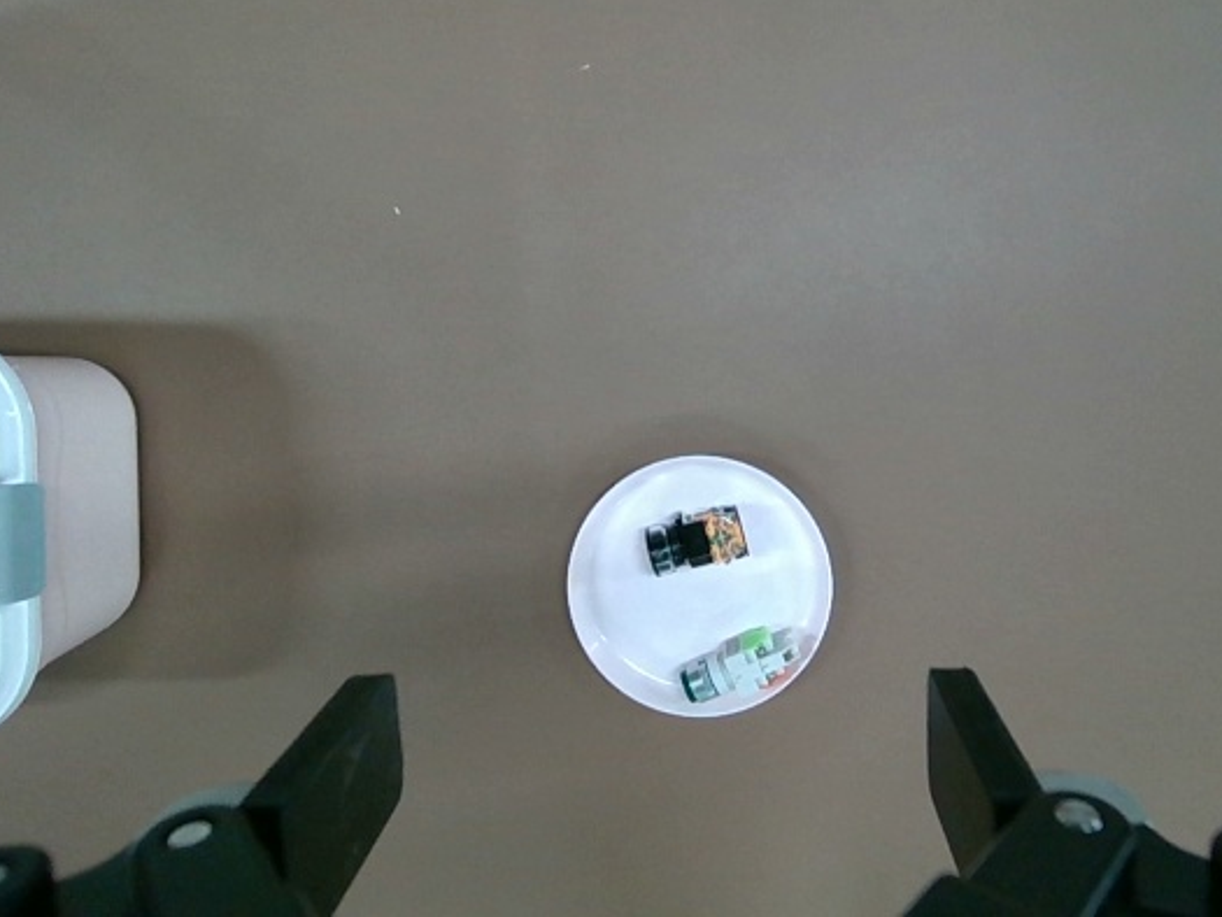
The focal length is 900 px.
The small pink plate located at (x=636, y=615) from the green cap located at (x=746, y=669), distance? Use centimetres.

8.7 cm.

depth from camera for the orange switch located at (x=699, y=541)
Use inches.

24.1 in.

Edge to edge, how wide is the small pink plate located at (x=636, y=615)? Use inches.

7.3 in.

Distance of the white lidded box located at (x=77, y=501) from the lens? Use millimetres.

566 mm.

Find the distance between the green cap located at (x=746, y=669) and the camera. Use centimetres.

61.1 cm.

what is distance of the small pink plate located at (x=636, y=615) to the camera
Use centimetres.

64.1 cm.

